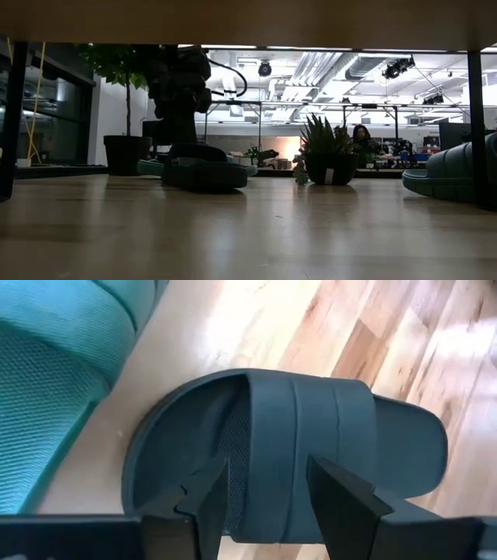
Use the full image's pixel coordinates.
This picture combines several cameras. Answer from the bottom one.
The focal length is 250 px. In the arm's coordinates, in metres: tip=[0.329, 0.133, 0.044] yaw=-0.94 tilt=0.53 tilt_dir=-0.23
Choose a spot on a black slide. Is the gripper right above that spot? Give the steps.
Black slide: at (313, 424)
Where the gripper would land: (262, 462)
Gap right in the image: about 0.027 m
Gap up in the image: about 0.018 m
Image right, in the arm's axes = (cos(yaw), sin(yaw)) = (cos(-0.94), sin(-0.94)) = (0.590, -0.808)
Image up, in the arm's axes = (-sin(yaw), cos(yaw)) = (0.808, 0.590)
Move = gap right * image right + gap up * image up = 0.027 * (0.590, -0.808) + 0.018 * (0.808, 0.590) = (0.030, -0.011) m
Target = tip + move = (0.329, 0.133) + (0.030, -0.011) = (0.359, 0.122) m
Length of the move = sqrt(0.030^2 + (-0.011)^2) = 0.032 m
Lined up (within 0.02 m)? 0.032 >= 0.02, so no
